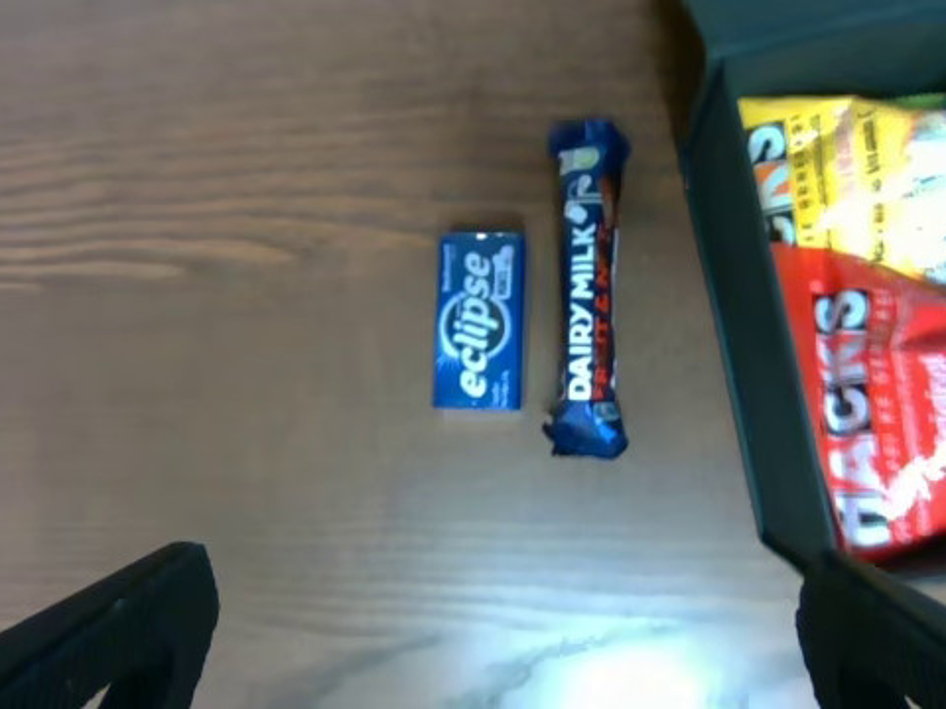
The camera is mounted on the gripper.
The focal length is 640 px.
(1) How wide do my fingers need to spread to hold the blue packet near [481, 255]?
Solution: 38 mm
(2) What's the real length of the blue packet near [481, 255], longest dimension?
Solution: 76 mm
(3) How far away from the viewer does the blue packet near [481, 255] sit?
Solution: 279 mm
